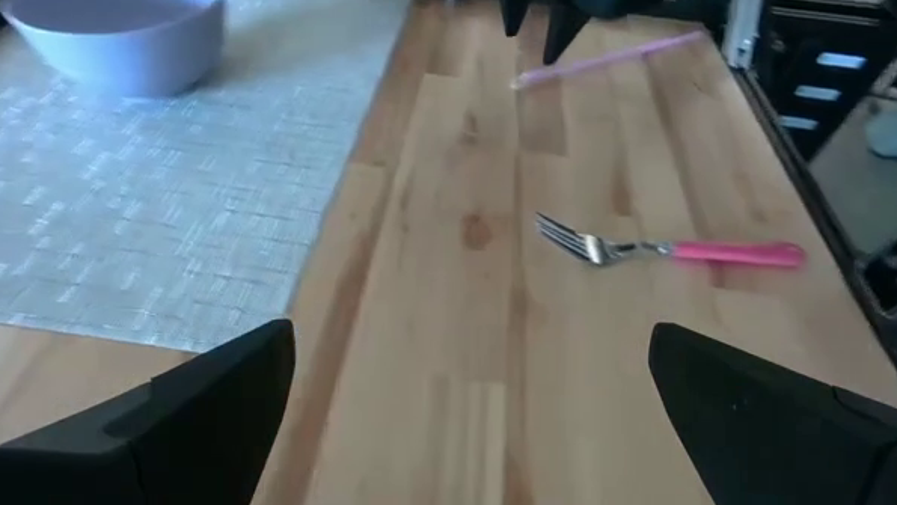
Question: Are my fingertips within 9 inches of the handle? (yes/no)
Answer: No.

